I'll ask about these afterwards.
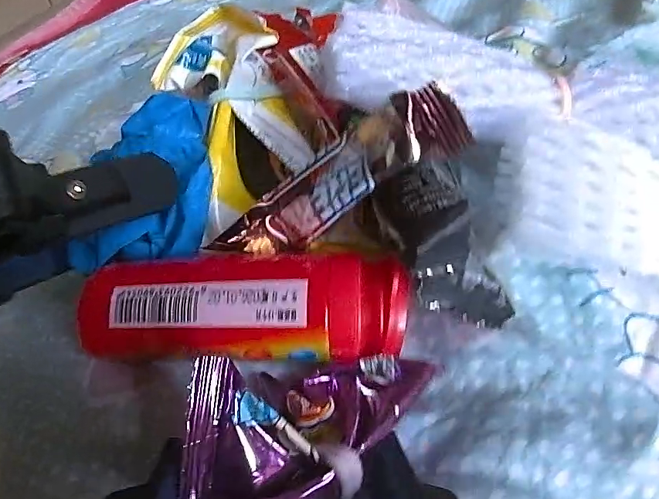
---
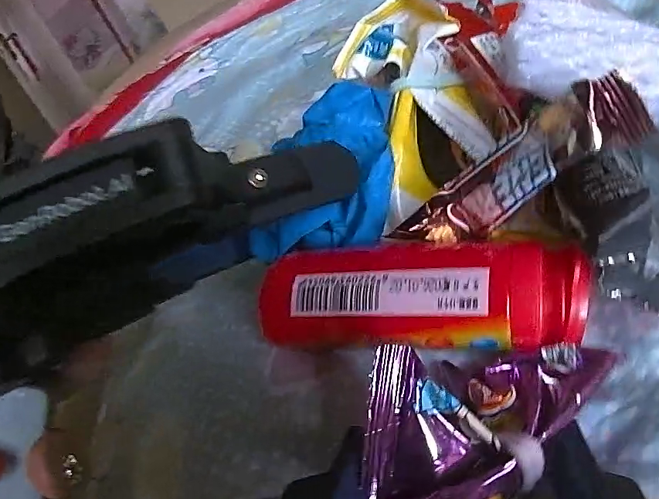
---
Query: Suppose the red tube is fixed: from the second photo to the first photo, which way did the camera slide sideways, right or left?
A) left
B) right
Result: B
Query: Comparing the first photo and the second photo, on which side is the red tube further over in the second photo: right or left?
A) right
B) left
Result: A
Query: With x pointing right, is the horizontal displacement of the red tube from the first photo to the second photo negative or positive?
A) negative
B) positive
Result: B
